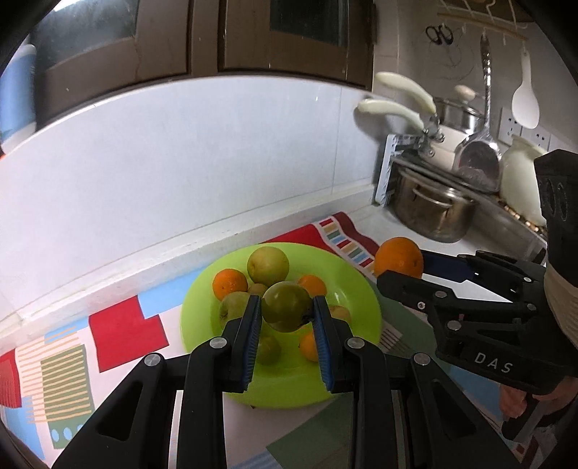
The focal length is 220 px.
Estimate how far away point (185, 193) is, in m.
0.242
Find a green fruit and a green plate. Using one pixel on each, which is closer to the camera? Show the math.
Green fruit: at (267, 264), depth ≈ 25.3 cm
Green plate: at (288, 383), depth ≈ 17.1 cm
Compare the depths: 17.1 < 25.3
Closer: green plate
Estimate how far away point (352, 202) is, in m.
0.427
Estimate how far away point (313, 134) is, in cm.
30.6
